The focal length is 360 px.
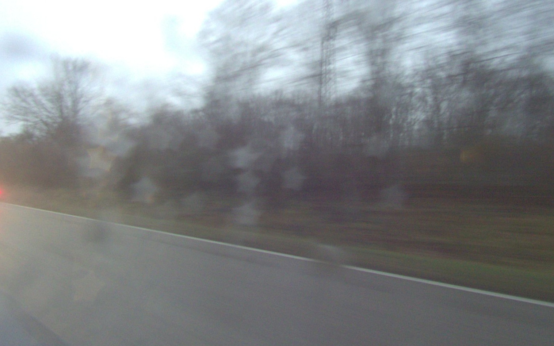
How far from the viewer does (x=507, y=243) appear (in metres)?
6.92

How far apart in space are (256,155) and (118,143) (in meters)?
10.1

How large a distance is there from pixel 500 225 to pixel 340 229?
3.42 meters

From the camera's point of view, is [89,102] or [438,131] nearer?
[438,131]

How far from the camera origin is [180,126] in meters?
15.6

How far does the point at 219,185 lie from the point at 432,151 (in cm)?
793

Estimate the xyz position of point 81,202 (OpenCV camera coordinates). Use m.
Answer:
(-10.98, 1.59, 20.17)

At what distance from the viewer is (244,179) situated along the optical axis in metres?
13.1

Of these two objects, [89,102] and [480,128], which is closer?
[480,128]

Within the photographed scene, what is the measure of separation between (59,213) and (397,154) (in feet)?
41.6

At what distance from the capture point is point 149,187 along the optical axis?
57.3 ft

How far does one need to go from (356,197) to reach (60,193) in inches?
827

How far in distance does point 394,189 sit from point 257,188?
191 inches

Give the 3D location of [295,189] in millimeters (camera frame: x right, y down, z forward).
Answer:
(591, 520, 11809)

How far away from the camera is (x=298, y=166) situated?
14.0 metres

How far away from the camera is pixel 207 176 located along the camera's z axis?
48.2ft

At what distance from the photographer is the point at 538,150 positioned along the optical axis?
7628 millimetres

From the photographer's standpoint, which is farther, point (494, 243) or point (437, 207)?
point (437, 207)

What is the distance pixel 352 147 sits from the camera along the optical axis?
10369mm

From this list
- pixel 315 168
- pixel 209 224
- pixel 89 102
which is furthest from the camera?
pixel 89 102

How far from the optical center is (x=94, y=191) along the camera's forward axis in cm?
2082

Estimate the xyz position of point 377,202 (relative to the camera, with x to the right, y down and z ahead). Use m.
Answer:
(2.60, 0.73, 9.53)

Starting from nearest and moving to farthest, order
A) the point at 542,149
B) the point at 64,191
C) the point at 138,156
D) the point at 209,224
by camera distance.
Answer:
the point at 542,149 < the point at 209,224 < the point at 138,156 < the point at 64,191
